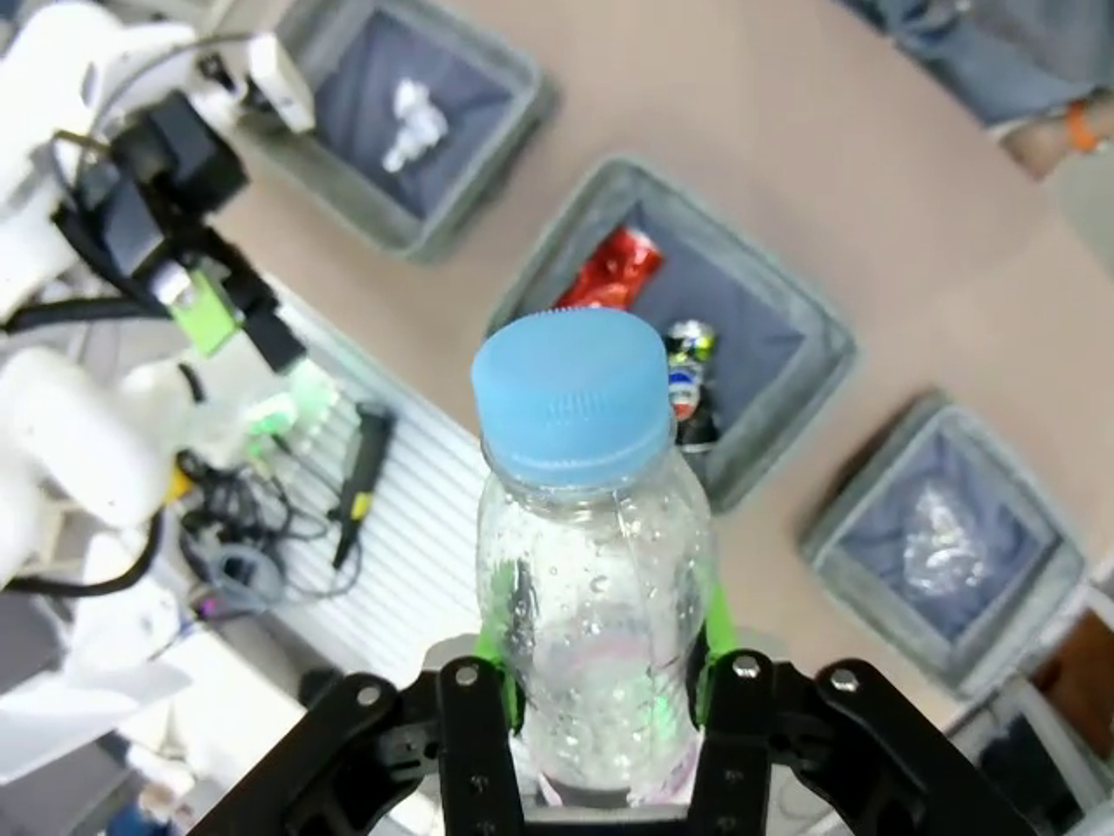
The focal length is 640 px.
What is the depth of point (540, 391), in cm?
9.0
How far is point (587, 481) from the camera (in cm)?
9.5
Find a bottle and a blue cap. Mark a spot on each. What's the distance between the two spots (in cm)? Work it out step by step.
Bottle: at (597, 575), depth ~ 10.2 cm
Blue cap: at (570, 384), depth ~ 9.0 cm
Gap across the image ~ 3.0 cm
Depth gap = 10.2 - 9.0 = 1.2 cm
Straight-line distance = sqrt(gap across the image**2 + depth gap**2) = sqrt(3.0**2 + 1.2**2) = 3.2 cm
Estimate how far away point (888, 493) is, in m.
0.592
